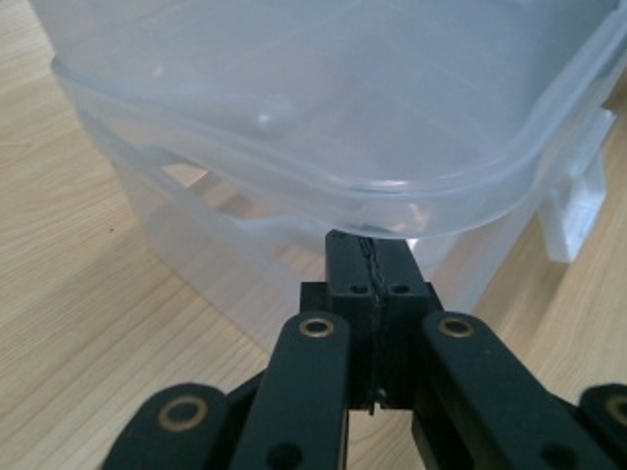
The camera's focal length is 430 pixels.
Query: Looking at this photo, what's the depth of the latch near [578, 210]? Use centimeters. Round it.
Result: Somewhere near 23 cm.
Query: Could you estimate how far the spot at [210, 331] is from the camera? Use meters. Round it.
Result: I'd say 0.23 m.
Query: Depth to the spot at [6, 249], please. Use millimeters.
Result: Close to 248 mm.
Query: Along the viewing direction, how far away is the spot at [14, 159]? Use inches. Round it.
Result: Roughly 11 in from the viewpoint.
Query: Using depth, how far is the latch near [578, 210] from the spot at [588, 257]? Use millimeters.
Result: My estimate is 77 mm.
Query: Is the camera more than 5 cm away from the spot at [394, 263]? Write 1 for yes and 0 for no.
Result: 1
